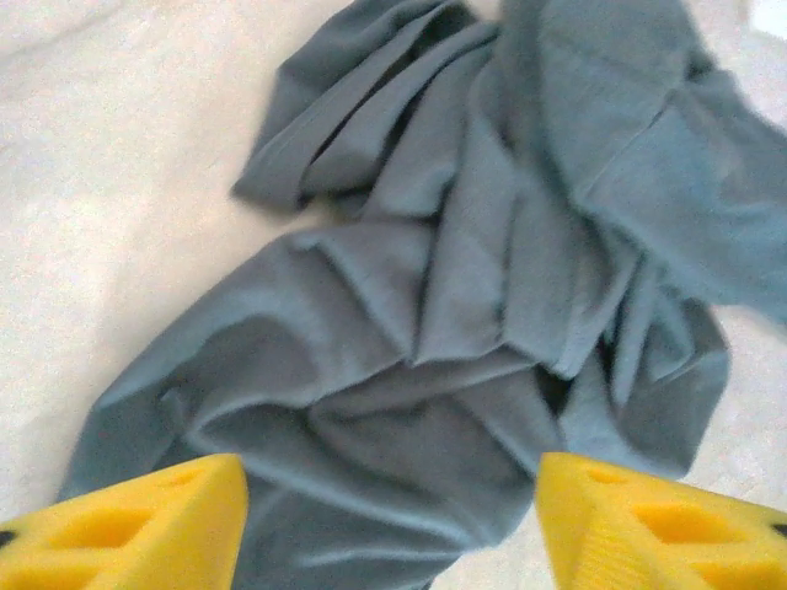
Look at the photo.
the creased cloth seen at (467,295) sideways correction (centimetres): right by 2.6
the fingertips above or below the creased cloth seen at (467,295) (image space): below
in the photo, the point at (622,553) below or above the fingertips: below
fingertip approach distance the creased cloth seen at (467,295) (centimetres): 9.6
